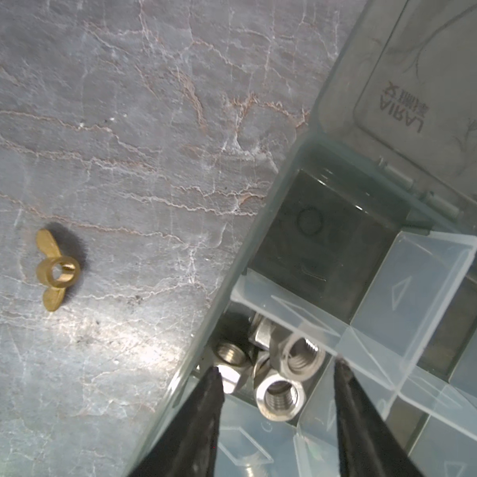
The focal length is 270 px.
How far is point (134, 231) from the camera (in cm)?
14.6
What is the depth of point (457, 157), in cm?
15.7
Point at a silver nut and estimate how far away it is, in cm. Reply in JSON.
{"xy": [296, 356], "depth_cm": 13.5}
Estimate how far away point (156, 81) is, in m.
0.141
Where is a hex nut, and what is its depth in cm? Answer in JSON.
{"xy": [230, 358], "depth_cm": 13.9}
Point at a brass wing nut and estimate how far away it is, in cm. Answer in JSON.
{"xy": [58, 270], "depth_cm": 13.9}
